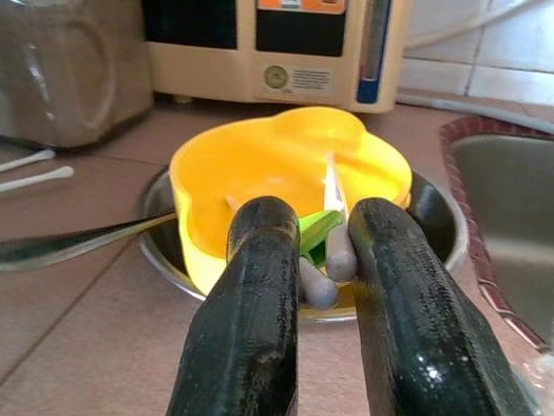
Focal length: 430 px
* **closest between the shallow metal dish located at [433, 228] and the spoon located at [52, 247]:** the spoon
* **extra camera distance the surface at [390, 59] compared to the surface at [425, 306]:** 27 cm
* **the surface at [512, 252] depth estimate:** 46 cm
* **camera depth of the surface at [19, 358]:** 17 cm
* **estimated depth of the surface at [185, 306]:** 20 cm
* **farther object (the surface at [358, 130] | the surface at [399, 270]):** the surface at [358, 130]
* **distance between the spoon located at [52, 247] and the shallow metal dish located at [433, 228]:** 18 cm
